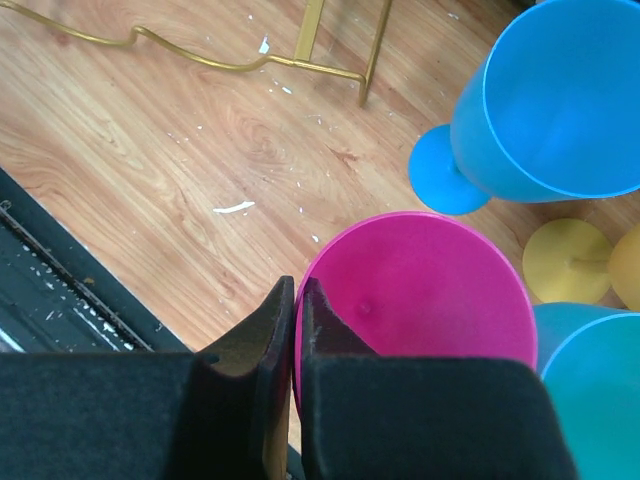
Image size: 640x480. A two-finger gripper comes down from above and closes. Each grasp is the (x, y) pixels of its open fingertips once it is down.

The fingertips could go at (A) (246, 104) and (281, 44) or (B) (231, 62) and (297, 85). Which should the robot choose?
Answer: A

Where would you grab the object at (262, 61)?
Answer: [[250, 100], [263, 47]]

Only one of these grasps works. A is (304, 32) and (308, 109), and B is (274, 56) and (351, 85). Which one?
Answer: A

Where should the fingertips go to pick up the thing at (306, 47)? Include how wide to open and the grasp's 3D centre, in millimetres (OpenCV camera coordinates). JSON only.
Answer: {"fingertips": [[282, 68], [332, 70]], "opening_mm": 39, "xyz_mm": [-8, -131, 303]}

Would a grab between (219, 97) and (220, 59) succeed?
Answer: No

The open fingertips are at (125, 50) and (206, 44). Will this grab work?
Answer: Yes

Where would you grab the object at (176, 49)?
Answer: [[170, 69], [172, 32]]

